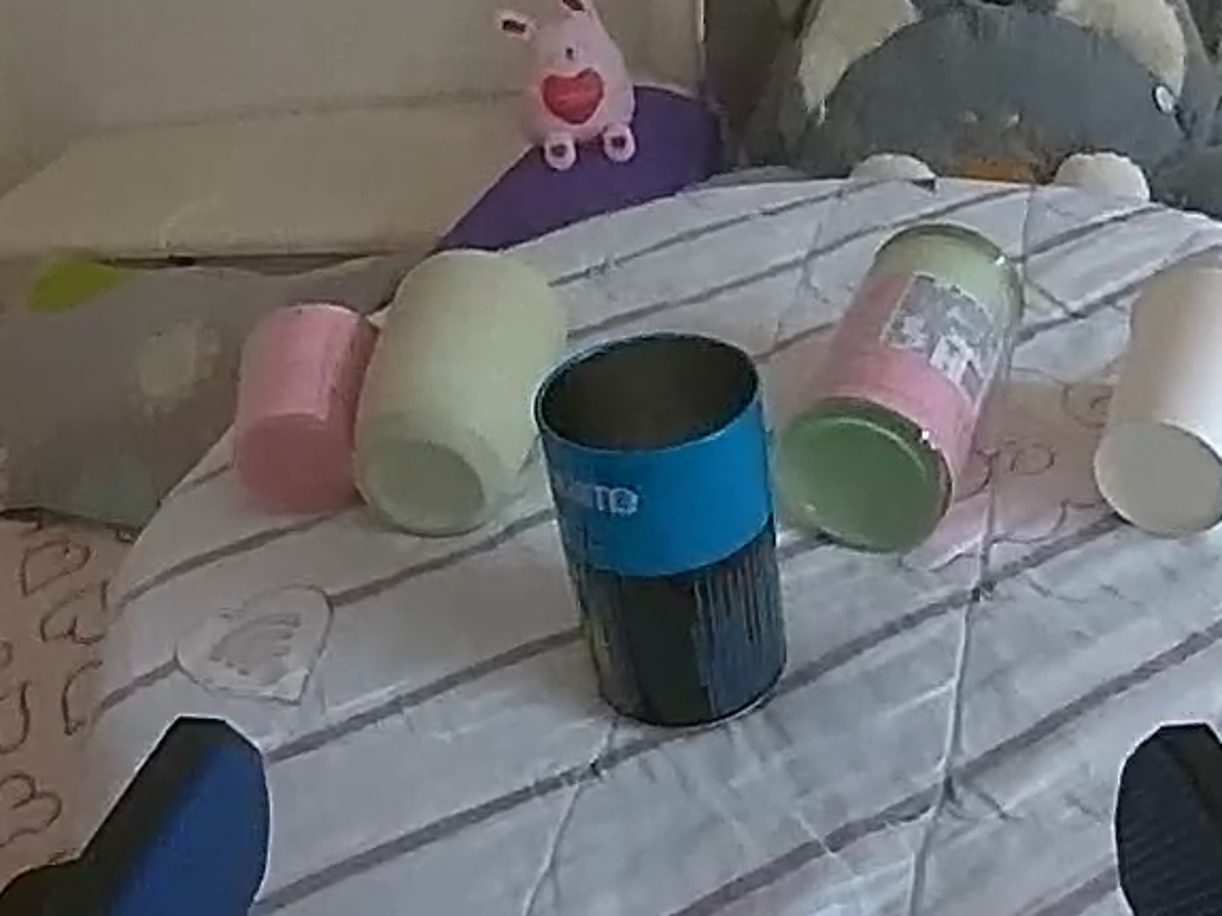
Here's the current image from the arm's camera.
Operator: A tray lid slides in from the camera's right side. Which is hidden first: the blue cup at <681, 445> or the pink-labelled jar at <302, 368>?
Robot: The blue cup.
Operator: Suppose the camera faces due south. Is the white cup at <1212, 358> on the west or east side of the pink-labelled jar?
Robot: West.
Operator: A robot must accept the correct claim about distance to the camera. Which does it accept: the blue cup at <681, 445> is nearer or the pink-labelled jar is nearer?
Robot: The blue cup is nearer.
Operator: Tracing a straight line with your finger from the white cup at <1212, 358> toward the blue cup at <681, 445>, do you move right or left?
Robot: Left.
